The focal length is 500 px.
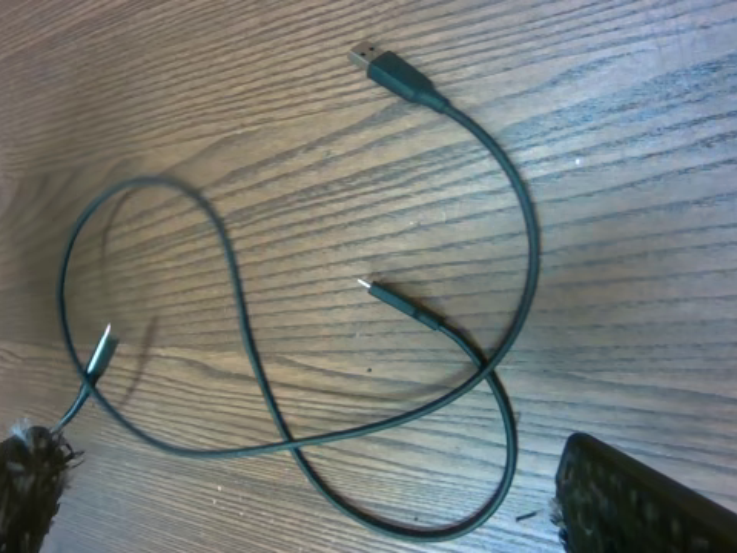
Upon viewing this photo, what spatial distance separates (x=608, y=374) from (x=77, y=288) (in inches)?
12.67

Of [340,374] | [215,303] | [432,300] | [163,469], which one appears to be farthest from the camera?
[163,469]

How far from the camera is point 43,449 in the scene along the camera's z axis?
79mm

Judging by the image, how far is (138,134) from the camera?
0.290 m

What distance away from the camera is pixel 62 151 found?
32.0 cm

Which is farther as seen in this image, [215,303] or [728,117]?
[215,303]

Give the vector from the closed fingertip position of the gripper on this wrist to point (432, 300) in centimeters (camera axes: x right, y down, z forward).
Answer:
(3.8, -2.4, 13.4)

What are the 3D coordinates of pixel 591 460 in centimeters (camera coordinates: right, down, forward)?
(3.8, 3.1, 8.9)

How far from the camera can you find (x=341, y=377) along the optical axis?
0.251m

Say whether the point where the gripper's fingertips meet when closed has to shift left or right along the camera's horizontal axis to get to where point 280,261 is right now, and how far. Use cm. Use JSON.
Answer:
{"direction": "left", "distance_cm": 3.7}

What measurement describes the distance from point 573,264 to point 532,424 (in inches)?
2.73

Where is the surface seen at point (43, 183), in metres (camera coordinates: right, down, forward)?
(-0.231, -0.066, 0.331)

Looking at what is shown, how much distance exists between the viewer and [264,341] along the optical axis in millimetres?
268

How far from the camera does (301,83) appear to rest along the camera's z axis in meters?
0.243

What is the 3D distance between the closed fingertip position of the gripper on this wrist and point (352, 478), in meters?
0.175

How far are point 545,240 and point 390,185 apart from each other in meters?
0.071

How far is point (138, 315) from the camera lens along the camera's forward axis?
306 mm

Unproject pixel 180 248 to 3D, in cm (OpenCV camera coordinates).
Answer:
(-11.2, -1.7, 28.6)

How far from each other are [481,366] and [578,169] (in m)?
0.089

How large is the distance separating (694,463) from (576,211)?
0.103m

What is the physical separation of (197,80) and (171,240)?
93mm

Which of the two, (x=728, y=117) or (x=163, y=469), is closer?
(x=728, y=117)

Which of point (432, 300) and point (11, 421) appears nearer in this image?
point (432, 300)

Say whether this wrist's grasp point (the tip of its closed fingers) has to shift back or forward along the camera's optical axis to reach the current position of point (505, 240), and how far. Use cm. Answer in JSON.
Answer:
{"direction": "forward", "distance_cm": 11.9}

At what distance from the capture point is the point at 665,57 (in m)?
0.186

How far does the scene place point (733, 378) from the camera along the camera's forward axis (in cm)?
18.9

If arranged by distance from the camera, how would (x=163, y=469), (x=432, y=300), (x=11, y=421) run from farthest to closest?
(x=11, y=421), (x=163, y=469), (x=432, y=300)
